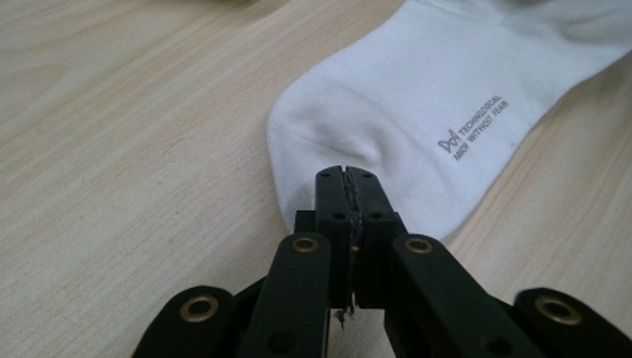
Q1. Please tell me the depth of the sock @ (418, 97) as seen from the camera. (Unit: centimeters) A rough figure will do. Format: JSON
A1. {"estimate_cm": 13}

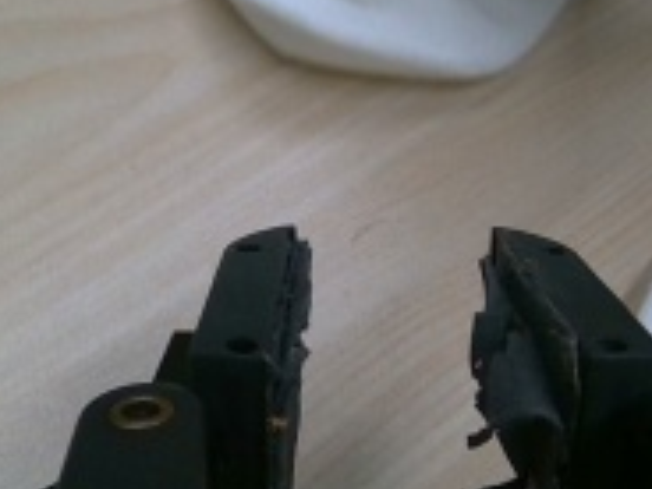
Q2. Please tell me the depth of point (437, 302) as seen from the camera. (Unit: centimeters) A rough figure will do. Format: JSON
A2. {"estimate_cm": 15}

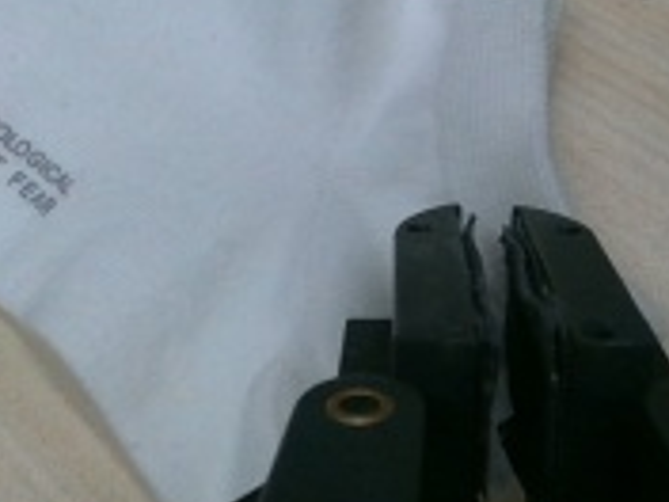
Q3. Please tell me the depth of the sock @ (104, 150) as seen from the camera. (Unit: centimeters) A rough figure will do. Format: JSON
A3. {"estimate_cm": 13}

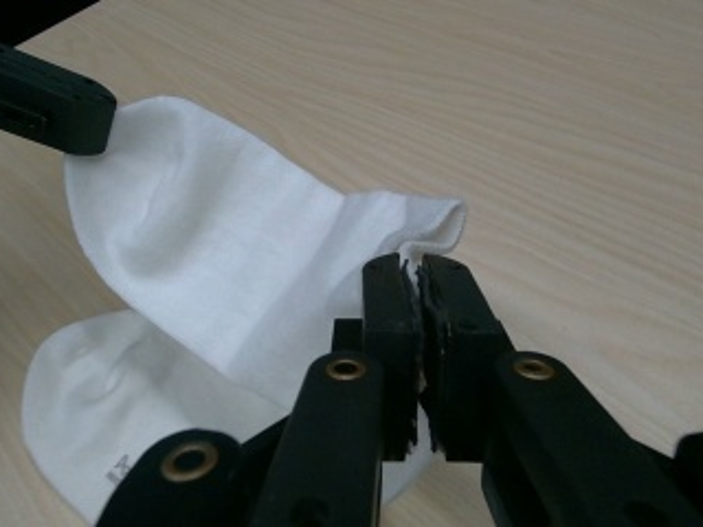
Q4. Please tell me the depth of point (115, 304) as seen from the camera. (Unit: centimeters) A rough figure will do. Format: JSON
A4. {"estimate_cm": 25}

